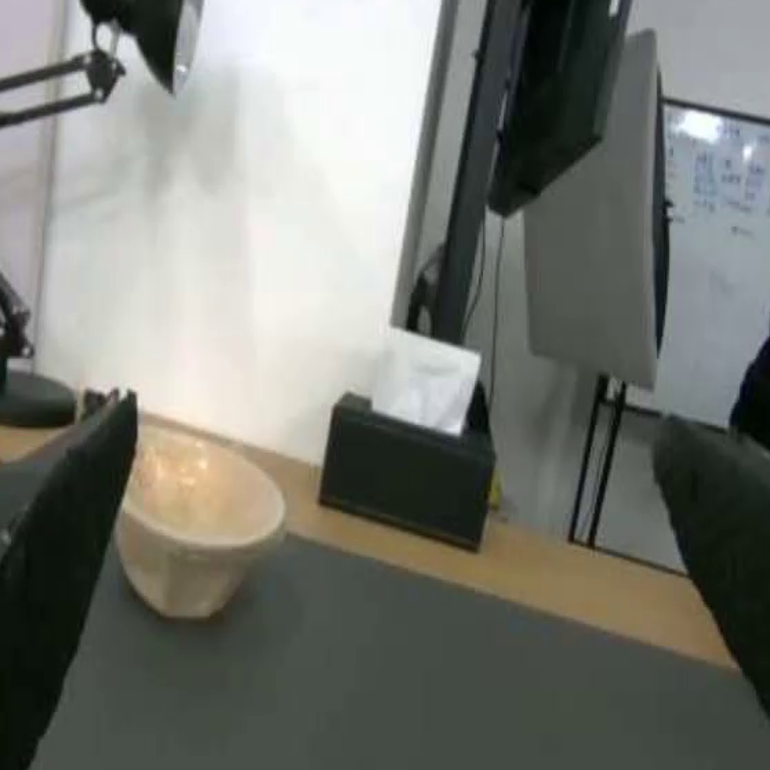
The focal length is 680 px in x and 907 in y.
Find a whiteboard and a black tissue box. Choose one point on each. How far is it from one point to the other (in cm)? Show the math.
Whiteboard: at (730, 164), depth ≈ 245.9 cm
Black tissue box: at (395, 472), depth ≈ 78.1 cm
Offset across the image ≈ 158.3 cm
Depth offset = 245.9 − 78.1 = 167.8 cm
Distance = √(offset across the image² + depth offset²) = √(158.3² + 167.8²) = 230.7 cm
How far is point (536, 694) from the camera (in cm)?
52.0
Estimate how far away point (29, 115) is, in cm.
78.9
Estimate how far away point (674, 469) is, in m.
0.122
